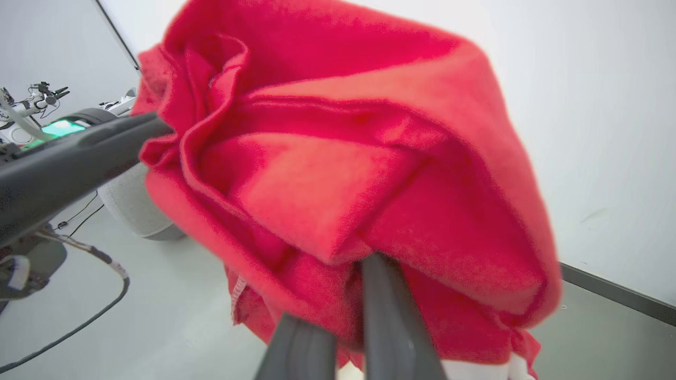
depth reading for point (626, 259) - 0.390m
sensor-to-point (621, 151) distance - 0.325m
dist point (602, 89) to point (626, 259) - 0.277m
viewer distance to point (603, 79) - 0.305m
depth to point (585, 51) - 0.305m
